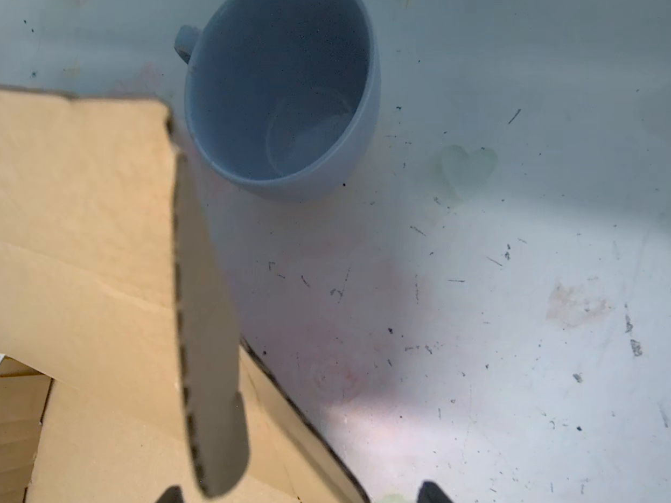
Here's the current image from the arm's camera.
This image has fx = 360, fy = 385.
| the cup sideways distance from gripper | left by 10 mm |
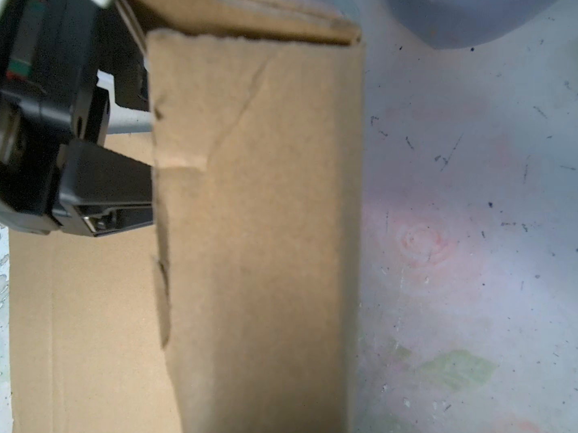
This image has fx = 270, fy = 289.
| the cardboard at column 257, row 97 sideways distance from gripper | left by 1 mm |
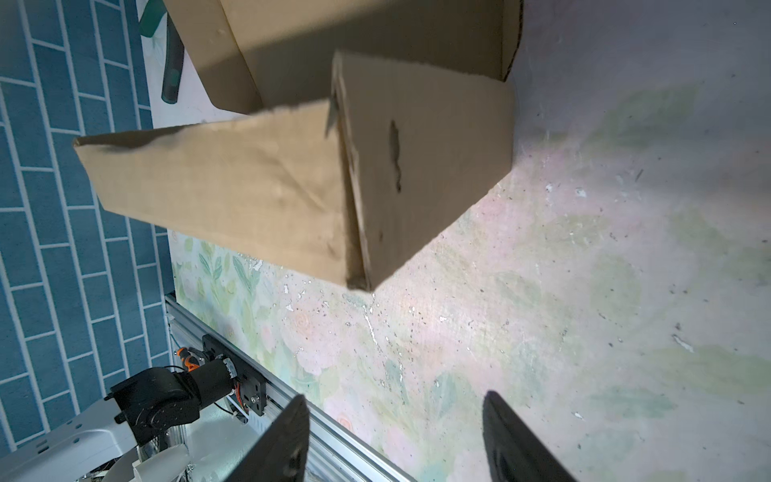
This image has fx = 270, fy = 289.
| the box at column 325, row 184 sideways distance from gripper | left by 16 mm |
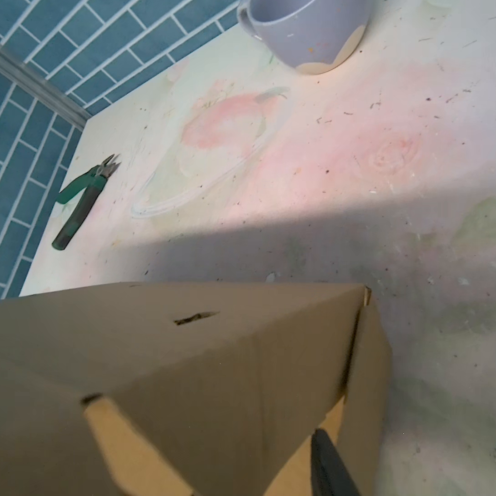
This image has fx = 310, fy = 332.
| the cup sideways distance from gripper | right by 35 mm |
